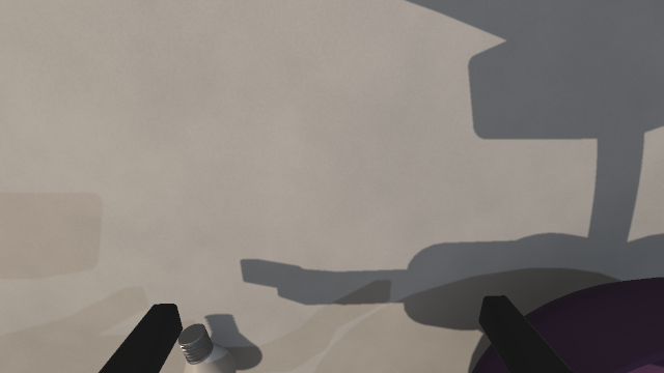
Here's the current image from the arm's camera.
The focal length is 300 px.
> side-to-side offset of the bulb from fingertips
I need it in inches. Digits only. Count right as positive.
-2.2
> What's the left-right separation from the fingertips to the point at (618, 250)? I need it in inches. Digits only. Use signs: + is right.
5.3
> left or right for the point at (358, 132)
right
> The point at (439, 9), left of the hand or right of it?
right
